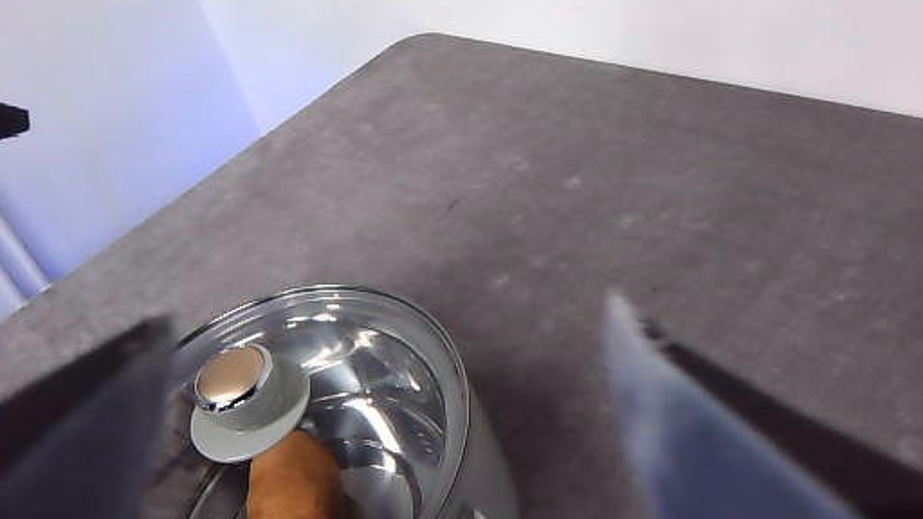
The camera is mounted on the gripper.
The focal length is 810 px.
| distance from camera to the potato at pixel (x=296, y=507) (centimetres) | 46.2 |
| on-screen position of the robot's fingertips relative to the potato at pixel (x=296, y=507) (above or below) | above |
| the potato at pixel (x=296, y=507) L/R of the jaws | left |
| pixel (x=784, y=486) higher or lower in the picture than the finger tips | lower |
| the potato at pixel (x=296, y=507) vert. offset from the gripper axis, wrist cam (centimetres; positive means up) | -27.0 |
